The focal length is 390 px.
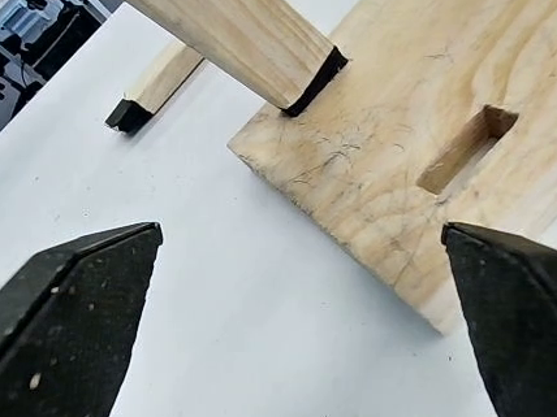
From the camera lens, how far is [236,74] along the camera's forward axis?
0.552 ft

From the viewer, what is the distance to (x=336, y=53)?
0.183 m

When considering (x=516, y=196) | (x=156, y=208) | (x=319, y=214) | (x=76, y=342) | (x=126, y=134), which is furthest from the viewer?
(x=126, y=134)

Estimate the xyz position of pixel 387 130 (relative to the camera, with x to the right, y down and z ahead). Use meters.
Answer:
(0.042, -0.030, 0.150)

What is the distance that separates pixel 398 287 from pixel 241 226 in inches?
4.12

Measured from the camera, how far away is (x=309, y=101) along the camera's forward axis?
0.184 m

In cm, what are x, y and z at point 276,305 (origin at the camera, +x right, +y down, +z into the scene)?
(-0.1, 4.2, 16.8)

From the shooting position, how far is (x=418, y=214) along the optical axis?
12.6 cm

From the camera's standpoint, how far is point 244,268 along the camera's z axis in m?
0.190

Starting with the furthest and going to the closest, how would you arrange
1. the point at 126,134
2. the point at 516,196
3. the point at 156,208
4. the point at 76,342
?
the point at 126,134, the point at 156,208, the point at 516,196, the point at 76,342

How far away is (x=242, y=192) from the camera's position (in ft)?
0.724

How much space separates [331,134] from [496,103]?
0.209 ft

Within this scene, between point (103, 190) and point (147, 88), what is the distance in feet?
0.290

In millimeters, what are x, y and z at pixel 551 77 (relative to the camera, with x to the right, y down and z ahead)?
(88, -42, 123)

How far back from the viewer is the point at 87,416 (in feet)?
0.236

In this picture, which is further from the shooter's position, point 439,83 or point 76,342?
point 439,83

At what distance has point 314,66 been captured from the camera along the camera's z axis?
17.9 centimetres

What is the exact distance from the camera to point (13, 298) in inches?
2.50

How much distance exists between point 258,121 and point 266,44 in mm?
43

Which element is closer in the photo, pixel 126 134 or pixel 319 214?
pixel 319 214

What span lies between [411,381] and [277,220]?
0.318 feet

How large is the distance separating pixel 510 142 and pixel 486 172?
1.2 cm

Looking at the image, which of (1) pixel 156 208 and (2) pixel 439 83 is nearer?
(2) pixel 439 83
